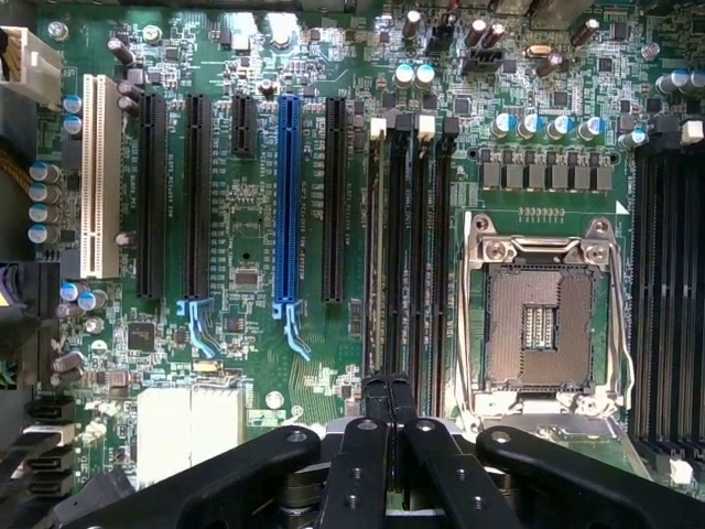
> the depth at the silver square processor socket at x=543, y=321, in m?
Somewhere near 0.199 meters.
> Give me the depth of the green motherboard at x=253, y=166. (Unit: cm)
Its depth is about 19.7 centimeters.
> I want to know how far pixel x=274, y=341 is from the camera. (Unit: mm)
Looks like 198 millimeters.
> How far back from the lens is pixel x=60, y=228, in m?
About 0.194 meters.
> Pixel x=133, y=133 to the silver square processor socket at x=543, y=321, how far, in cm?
Close to 20.5 centimeters.
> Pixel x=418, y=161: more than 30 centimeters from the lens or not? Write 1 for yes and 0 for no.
0
